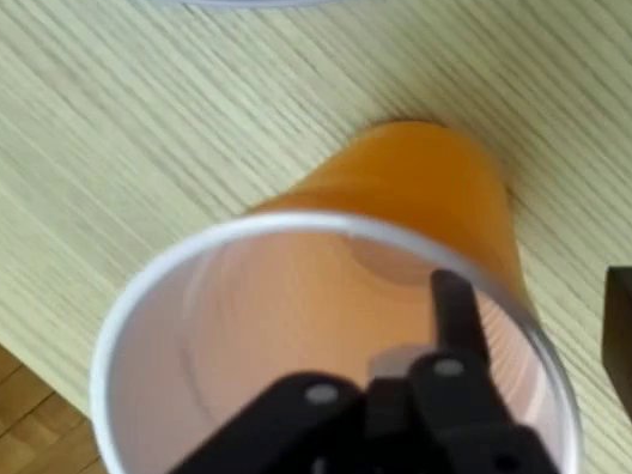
What is the distance between the camera and the point at (165, 204)? [m] 0.287 m
Compute the depth of the point at (606, 339) in camera coordinates. [m] 0.168 m
Tell me how far into the scene the point at (620, 365) sits, measured from the camera. [m] 0.159 m
